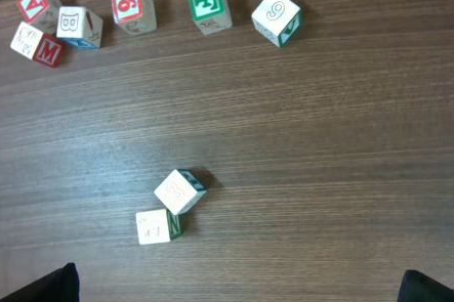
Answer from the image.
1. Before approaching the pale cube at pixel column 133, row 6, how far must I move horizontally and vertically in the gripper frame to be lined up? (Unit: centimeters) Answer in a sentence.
The in-plane displacement from the gripper axis to the pale cube at pixel column 133, row 6 amounts to 9.9 centimeters to the left and 7.7 centimeters up.
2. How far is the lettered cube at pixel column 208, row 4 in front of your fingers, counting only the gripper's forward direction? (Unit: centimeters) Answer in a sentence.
Along the tool axis, the lettered cube at pixel column 208, row 4 sits beyond the tool tip by 25.2 centimeters.
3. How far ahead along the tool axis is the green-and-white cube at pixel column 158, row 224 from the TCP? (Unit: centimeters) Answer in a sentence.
Measured along the approach axis, the fingertips are short of the green-and-white cube at pixel column 158, row 224 by 17.5 centimeters.
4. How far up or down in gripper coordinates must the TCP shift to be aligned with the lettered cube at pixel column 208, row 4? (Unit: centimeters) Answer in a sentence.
The gripper's vertical error to the lettered cube at pixel column 208, row 4, expressed in its own frame, is 7.8 centimeters up.
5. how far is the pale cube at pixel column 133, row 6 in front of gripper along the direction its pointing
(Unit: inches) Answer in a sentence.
Measured along the approach axis, the fingertips are short of the pale cube at pixel column 133, row 6 by 10.5 inches.
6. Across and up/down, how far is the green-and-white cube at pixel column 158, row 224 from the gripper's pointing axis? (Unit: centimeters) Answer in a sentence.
To line the gripper up with the green-and-white cube at pixel column 158, row 224 in its own frame, it should move 7.3 centimeters to the left and 10.2 centimeters down.
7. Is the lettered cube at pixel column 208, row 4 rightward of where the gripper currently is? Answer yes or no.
no
